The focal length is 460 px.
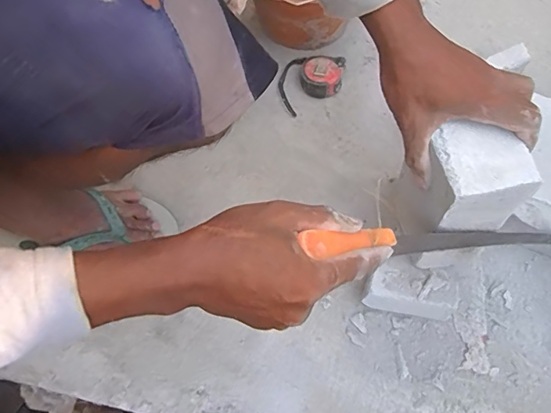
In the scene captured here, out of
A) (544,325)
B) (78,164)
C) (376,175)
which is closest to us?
(78,164)

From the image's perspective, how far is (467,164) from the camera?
0.360m

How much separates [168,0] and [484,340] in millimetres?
521

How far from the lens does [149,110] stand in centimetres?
30.3

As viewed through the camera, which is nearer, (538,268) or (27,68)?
(27,68)

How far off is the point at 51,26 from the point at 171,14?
0.076m

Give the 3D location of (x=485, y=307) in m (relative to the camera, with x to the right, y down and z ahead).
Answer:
(0.272, 0.131, 0.576)

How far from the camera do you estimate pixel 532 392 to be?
1.755 ft

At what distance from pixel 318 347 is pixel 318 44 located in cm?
49.0

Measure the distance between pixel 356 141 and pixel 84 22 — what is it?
1.559 ft

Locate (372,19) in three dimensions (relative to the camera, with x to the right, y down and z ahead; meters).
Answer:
(0.078, -0.151, 0.355)

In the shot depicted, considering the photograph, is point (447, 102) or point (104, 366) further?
point (104, 366)

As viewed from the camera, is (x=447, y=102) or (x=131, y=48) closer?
(x=131, y=48)

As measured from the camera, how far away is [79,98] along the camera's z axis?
305 millimetres

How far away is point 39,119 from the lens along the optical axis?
1.052ft

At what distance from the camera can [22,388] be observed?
0.939m

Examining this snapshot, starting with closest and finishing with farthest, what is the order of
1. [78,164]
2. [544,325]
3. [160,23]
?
[160,23]
[78,164]
[544,325]

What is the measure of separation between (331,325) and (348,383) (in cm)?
7.1

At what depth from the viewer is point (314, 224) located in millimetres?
319

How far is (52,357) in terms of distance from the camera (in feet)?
1.961

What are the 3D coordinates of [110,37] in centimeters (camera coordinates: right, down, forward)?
(-10.0, -10.3, 28.2)

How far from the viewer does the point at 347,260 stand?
317 millimetres

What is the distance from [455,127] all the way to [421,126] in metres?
0.031
